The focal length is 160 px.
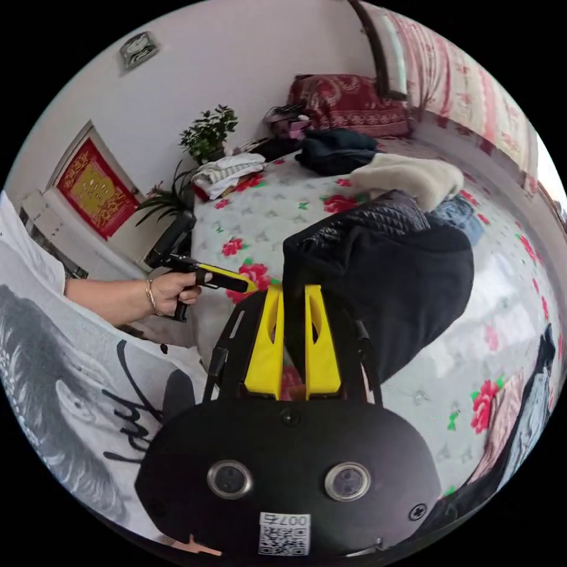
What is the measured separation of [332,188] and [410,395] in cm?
72.0

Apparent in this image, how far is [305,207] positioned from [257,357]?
1.948 ft

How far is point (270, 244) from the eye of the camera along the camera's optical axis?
0.496 m

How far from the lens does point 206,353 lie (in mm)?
359

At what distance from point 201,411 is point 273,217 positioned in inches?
23.41

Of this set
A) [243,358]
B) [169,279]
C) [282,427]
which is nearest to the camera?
[282,427]

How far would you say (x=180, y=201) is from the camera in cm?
117.4

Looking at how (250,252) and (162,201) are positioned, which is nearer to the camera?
(250,252)

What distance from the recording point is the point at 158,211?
1.186m

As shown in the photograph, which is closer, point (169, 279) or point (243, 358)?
point (243, 358)

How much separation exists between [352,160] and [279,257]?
0.553m

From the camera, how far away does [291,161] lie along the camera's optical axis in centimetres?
80.1

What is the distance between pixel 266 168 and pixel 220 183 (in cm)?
31.6

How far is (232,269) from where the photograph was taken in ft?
1.557

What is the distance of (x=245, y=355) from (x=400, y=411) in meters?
0.330

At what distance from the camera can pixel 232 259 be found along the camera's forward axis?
49.7cm

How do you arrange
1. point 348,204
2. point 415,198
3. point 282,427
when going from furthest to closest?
point 348,204
point 415,198
point 282,427

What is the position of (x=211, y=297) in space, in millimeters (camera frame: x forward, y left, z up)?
(439, 208, -23)

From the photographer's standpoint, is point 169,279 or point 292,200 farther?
point 292,200

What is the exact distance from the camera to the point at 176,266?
0.798 feet

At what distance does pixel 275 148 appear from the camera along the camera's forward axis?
844 mm

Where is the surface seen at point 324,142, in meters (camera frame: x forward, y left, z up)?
(0.501, -0.162, 0.593)

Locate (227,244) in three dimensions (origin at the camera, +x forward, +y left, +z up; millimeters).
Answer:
(538, 197, 155)
